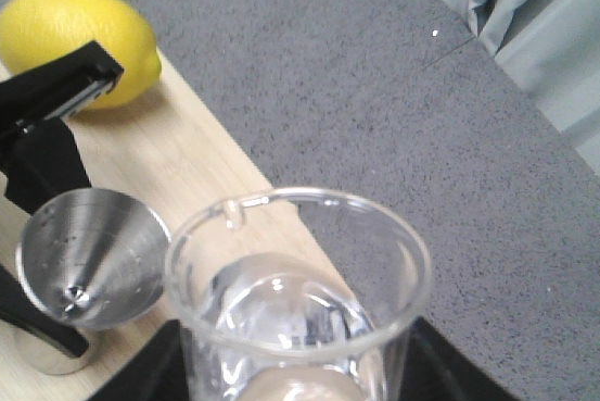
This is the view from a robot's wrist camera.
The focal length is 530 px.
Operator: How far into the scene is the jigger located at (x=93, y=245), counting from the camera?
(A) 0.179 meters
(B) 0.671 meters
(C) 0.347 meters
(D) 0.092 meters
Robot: (A) 0.179 meters
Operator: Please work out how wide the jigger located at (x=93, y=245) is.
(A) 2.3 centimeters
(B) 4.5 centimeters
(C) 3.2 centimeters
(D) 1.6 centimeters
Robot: (B) 4.5 centimeters
